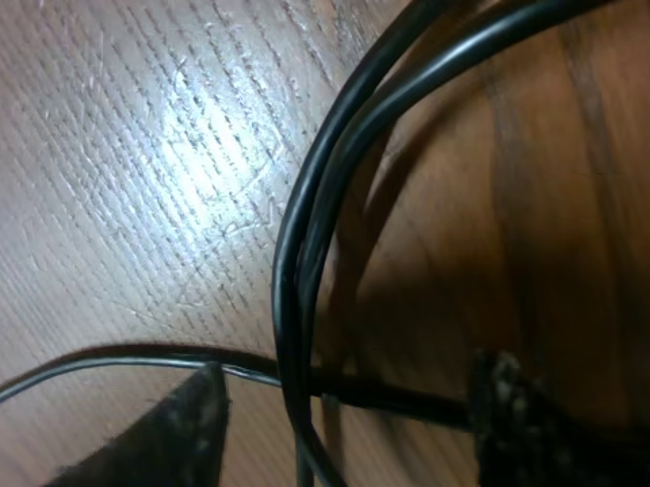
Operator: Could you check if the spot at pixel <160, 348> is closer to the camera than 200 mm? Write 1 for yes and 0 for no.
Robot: 1
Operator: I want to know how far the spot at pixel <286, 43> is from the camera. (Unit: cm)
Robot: approximately 8.3 cm
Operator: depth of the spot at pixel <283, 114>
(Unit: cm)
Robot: approximately 8.9 cm
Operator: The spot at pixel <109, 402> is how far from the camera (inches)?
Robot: approximately 5.7 in
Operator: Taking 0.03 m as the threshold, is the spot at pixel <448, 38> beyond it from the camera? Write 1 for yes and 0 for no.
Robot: 1
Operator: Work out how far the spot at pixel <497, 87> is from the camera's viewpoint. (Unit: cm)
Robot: approximately 7.5 cm
